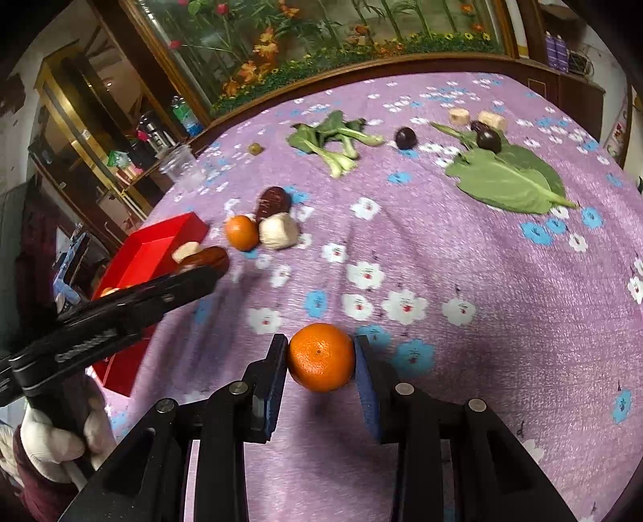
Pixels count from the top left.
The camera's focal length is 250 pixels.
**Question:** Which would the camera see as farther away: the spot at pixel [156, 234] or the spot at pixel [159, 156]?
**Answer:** the spot at pixel [159, 156]

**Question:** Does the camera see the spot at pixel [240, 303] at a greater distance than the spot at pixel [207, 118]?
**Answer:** no

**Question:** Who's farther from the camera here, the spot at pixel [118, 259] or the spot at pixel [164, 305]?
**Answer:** the spot at pixel [118, 259]

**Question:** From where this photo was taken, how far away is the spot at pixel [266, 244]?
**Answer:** about 0.202 m

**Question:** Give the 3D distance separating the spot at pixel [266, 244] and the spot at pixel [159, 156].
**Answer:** about 1.725 m

